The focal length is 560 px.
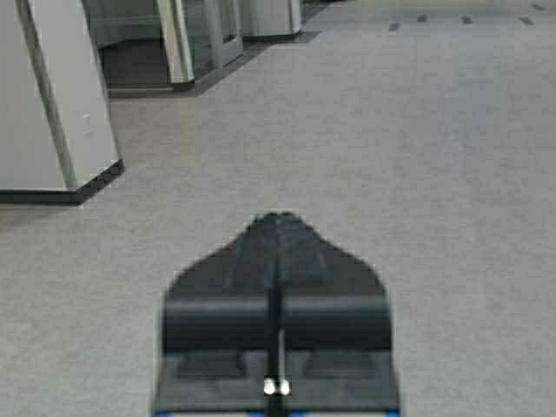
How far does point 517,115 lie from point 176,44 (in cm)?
307.9

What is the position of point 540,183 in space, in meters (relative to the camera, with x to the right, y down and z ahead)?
(1.191, -0.050, 2.745)

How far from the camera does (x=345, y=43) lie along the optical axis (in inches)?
264.18

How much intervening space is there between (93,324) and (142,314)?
0.590ft

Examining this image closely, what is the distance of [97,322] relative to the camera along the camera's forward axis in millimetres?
2049

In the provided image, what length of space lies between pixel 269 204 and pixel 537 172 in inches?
54.04

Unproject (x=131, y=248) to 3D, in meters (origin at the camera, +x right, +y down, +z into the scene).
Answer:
(-0.751, 0.250, 2.561)

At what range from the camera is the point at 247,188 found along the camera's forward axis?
3005mm

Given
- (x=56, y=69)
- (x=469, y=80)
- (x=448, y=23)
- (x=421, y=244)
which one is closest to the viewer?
(x=421, y=244)

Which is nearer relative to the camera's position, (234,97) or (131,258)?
(131,258)

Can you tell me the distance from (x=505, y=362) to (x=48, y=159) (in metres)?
2.479

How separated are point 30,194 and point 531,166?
8.932 ft

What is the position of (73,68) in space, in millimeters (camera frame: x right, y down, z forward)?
(-1221, -688, 3081)

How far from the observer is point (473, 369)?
1653 millimetres

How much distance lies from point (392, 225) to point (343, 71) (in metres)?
3.065

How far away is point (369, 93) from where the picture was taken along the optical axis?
4.516m

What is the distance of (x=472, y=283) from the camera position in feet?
6.700

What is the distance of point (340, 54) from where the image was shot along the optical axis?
6.062 m

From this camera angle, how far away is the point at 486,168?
295.4 centimetres

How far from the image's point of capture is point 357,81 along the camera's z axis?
4916mm

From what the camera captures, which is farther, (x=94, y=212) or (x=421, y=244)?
(x=94, y=212)

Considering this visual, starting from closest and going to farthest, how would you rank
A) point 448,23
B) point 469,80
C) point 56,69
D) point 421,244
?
point 421,244
point 56,69
point 469,80
point 448,23

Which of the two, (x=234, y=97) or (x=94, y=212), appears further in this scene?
(x=234, y=97)
